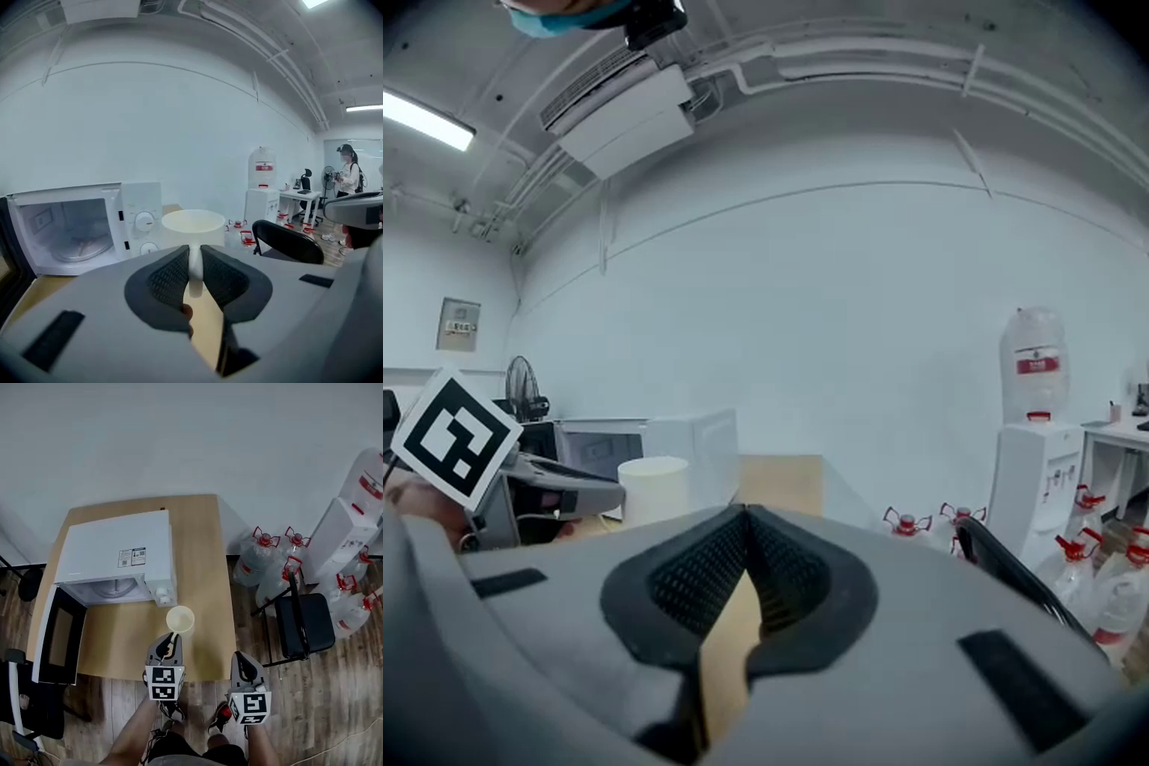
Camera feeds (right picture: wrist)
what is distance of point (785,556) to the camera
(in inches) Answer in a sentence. That's 2.9 in.
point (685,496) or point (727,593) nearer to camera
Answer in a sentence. Point (727,593) is nearer.
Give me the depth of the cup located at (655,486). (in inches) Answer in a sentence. Its depth is about 7.8 in.
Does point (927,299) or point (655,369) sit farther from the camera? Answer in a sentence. Point (655,369) is deeper.
